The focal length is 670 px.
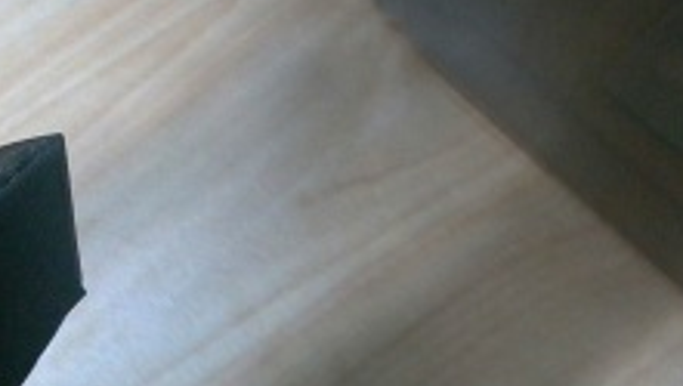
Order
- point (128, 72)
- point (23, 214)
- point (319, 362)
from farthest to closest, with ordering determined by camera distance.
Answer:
point (128, 72), point (319, 362), point (23, 214)

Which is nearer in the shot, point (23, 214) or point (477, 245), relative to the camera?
point (23, 214)

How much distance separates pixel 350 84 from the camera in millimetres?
168

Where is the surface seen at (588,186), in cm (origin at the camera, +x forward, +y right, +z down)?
(15.8, 5.8, -0.2)

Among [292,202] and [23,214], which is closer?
[23,214]

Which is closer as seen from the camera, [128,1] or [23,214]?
[23,214]

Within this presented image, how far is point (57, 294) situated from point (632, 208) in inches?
4.96

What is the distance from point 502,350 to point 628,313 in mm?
29

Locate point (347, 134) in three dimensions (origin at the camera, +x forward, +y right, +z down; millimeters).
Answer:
(164, 1, -15)

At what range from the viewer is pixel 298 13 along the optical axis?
0.175m

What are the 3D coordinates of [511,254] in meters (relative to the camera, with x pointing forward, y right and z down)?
(0.154, 0.039, 0.014)

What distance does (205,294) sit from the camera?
0.505 ft

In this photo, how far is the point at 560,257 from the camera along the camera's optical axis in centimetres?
15.4

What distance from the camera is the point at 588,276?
0.152 meters

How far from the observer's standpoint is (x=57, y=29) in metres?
0.176

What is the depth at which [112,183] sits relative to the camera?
0.162m

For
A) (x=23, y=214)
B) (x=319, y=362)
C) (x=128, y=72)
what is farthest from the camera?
(x=128, y=72)

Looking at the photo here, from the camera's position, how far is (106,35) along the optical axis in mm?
175

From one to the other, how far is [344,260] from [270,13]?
0.069m

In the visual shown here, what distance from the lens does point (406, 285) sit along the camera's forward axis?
0.502 ft

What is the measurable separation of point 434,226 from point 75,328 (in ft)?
0.278

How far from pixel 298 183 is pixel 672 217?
0.087 metres

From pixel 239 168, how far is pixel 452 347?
0.064 metres
